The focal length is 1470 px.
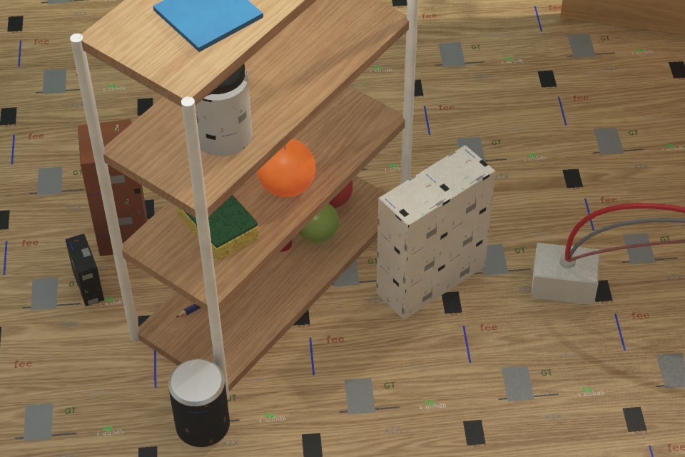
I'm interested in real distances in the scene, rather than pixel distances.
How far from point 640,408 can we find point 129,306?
717 millimetres

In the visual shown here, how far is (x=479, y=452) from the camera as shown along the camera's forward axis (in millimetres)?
1970

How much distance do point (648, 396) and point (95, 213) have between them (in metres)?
0.82

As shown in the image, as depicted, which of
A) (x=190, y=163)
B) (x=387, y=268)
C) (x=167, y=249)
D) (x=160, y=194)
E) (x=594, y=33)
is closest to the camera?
(x=190, y=163)

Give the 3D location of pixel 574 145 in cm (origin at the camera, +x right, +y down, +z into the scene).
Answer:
(36.9, -13.2, 232.8)

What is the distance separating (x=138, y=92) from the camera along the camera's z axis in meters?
2.41

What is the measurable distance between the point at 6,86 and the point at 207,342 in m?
0.64

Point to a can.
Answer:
(199, 403)

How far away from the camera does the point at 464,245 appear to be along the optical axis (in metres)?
2.09

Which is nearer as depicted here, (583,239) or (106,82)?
(583,239)

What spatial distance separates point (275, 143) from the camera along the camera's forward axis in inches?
70.84

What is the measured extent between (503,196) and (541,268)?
19.6 centimetres

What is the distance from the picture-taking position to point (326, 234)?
2.15m

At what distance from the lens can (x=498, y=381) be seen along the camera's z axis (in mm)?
2043

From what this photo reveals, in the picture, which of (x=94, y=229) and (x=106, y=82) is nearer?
(x=94, y=229)

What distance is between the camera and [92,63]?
2.45 meters

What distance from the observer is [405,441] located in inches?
78.01

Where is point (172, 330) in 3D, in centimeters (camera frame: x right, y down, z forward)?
(-24.2, 14.4, 208.3)
